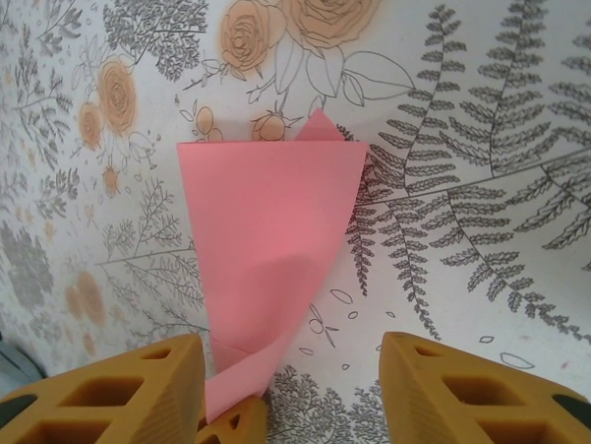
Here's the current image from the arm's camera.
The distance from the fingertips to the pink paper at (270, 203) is 6.7 cm.
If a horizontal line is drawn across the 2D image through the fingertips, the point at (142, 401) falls below it.
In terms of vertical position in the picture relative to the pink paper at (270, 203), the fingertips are further down.
